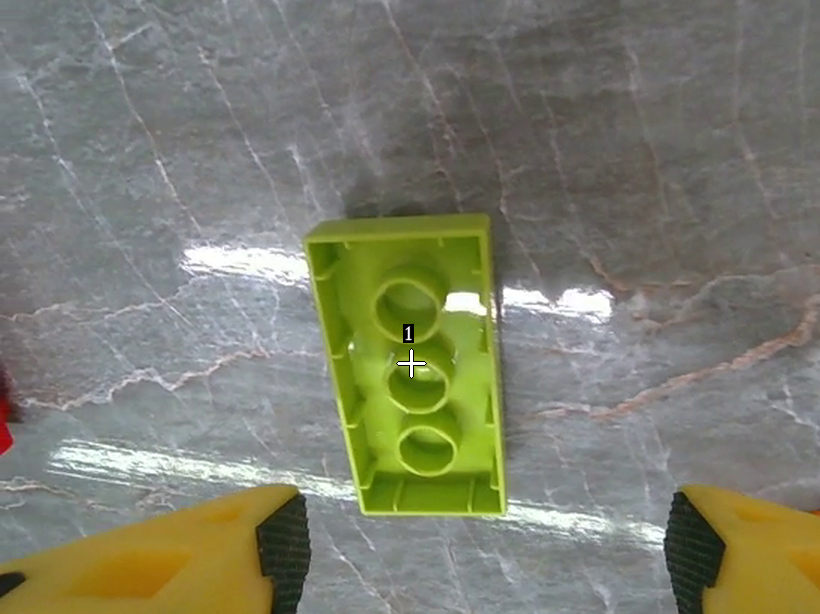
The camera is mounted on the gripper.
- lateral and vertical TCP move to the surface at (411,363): 15 mm to the left / 10 mm up
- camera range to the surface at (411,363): 115 mm
